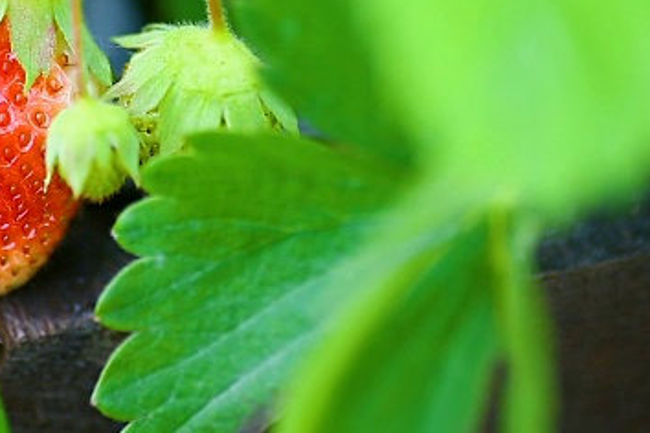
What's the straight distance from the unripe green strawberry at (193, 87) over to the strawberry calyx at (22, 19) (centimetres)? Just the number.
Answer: 2.3
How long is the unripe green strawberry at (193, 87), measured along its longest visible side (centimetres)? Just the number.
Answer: 1.9
